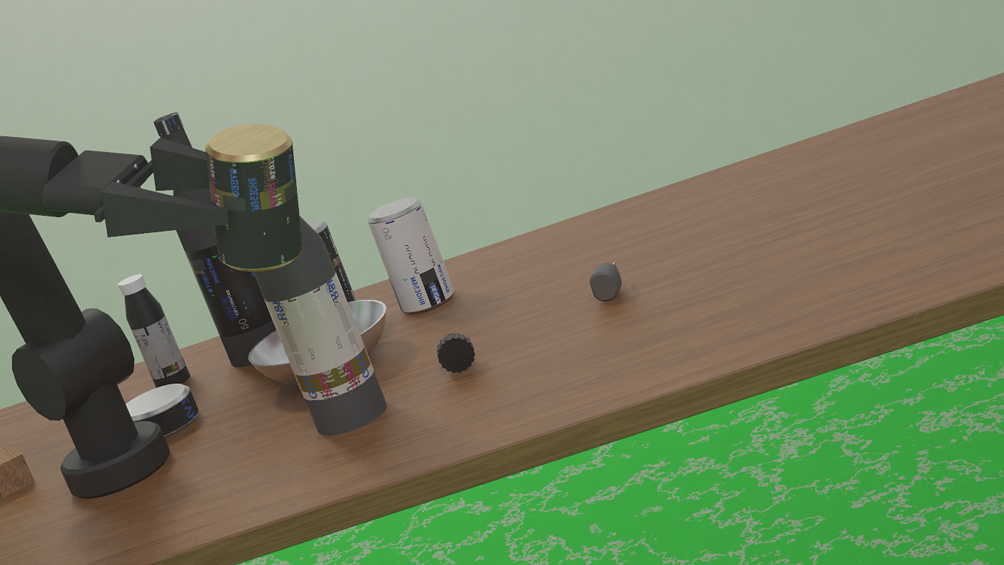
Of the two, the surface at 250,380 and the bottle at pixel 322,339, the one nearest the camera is the bottle at pixel 322,339.
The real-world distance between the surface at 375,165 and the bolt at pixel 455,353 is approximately 240 cm.
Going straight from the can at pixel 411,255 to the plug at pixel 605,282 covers 27 cm.
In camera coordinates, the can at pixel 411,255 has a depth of 217 cm.
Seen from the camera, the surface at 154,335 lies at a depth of 224 cm.
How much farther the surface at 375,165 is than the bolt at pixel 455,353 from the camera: 236 cm.
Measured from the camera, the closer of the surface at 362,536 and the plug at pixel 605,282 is the plug at pixel 605,282.
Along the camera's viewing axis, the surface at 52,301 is 195 cm out.
